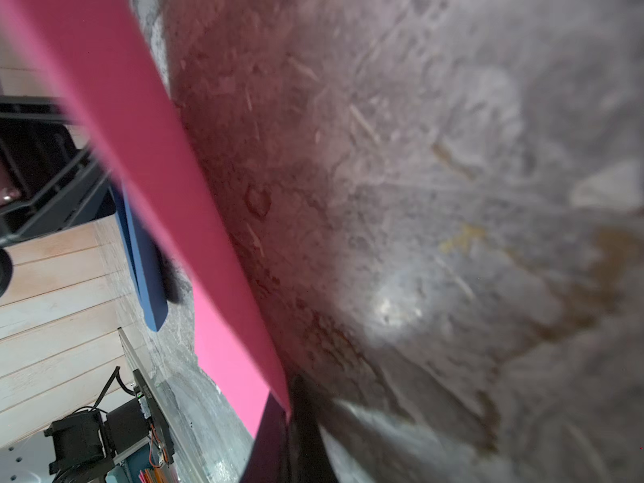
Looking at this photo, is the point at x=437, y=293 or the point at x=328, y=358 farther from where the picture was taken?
point at x=328, y=358
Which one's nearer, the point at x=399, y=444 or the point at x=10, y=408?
point at x=399, y=444
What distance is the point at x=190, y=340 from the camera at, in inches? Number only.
7.2
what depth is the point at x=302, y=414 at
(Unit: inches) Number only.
2.9
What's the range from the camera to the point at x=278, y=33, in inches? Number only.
2.5
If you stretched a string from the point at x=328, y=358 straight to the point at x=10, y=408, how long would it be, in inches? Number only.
33.8
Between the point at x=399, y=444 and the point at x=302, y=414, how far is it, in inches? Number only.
1.0
